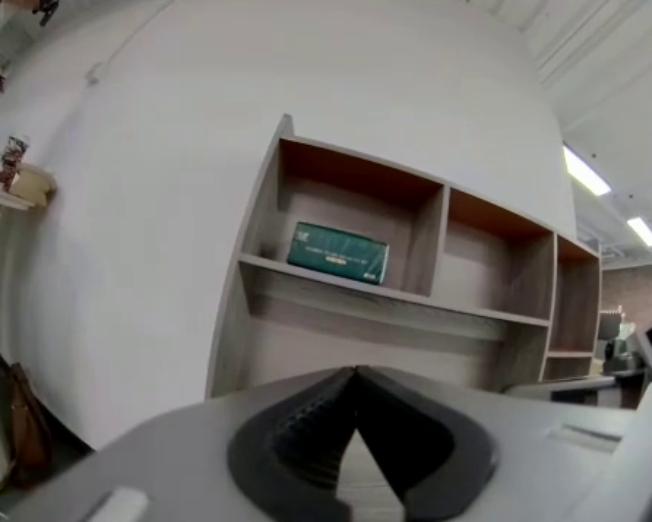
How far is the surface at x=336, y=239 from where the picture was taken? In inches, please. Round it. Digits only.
14

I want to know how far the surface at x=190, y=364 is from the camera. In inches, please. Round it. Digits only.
16

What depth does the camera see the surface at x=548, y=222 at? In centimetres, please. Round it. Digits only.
50

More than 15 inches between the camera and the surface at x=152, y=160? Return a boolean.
True

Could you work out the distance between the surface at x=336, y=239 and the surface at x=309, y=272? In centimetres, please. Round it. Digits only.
8

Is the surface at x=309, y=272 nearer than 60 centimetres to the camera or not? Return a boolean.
True

